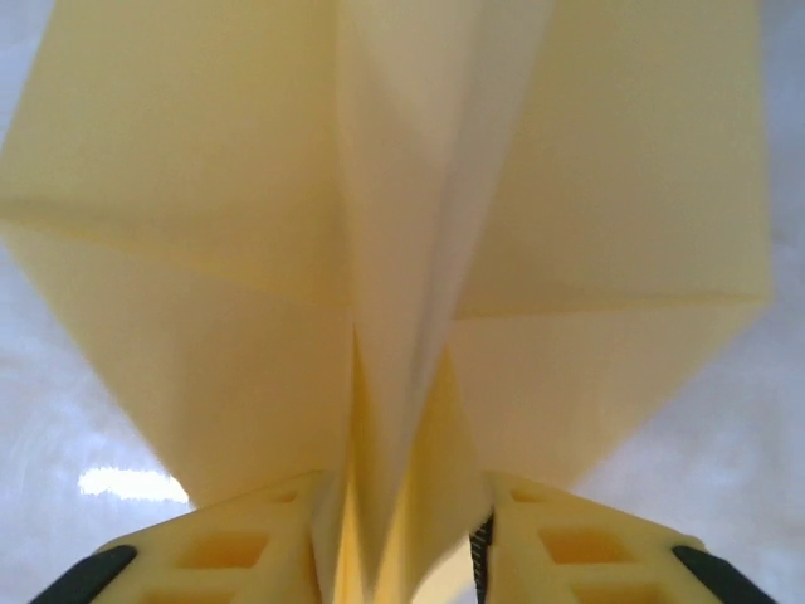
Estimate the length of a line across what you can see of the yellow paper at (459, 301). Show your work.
True span ~ 14.2 cm
Opposite edges: (49, 301), (762, 301)
Span in pixels = 762 - 49 = 713 px
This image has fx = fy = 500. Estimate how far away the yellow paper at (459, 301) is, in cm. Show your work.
Distance = focal length * true span / span in pixels = 500 * 14.2 / 713 = 10.0 cm
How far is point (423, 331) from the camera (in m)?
0.10
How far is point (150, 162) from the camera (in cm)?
8.7
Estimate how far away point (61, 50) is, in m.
0.08
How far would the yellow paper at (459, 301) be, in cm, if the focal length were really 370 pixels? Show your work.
Distance = focal length * true span / span in pixels = 370 * 14.2 / 713 = 7.4 cm
